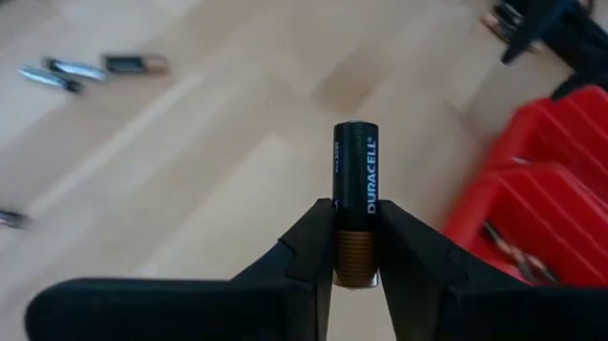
**Would the black-and-copper battery make it through a 3.1 cm-wide passage?
A) No
B) Yes**
B

**Need depth of the black-and-copper battery from the camera.
A) 33.5 cm
B) 18.3 cm
C) 5.4 cm
D) 10.0 cm**
D

**Actual length of the black-and-copper battery, please.
A) 4.9 cm
B) 1.1 cm
C) 2.3 cm**
A

